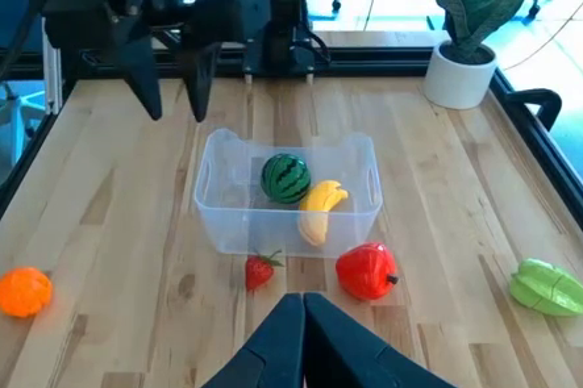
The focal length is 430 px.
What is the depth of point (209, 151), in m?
0.53
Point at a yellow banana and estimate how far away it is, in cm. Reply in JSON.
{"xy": [327, 195], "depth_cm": 49.8}
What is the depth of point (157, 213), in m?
0.54
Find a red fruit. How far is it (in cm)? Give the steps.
Position in the image: (367, 270)
Opposite edges: (340, 286), (393, 259)
Span in the image = sqrt((393 - 340)^2 + (286 - 259)^2) = 59 px
True span: about 6.1 cm
Depth = focal length * true span / span in the image = 430 * 6.1 / 59 = 44.5 cm
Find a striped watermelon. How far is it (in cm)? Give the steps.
Position in the image: (286, 175)
Opposite edges: (261, 178), (309, 178)
Span in the image = 309 - 261 = 48 px
True span: about 6.0 cm
Depth = focal length * true span / span in the image = 430 * 6.0 / 48 = 53.8 cm
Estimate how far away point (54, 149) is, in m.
0.62
